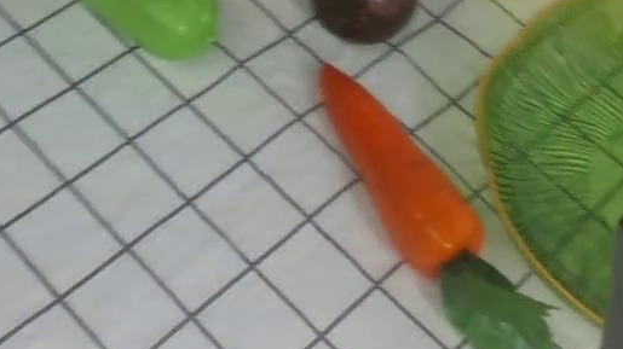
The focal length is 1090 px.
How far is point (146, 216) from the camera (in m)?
0.550
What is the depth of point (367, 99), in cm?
58.8
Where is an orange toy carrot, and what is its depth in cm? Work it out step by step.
Position in the image: (432, 224)
Edge pixels: (397, 250), (465, 198)
Span in pixels = sqrt((465 - 397)^2 + (250 - 198)^2) = 86 px
True span: about 4.2 cm
Distance from the camera = focal length * true span / span in pixels = 1090 * 4.2 / 86 = 53.2 cm
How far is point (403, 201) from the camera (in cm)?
53.9
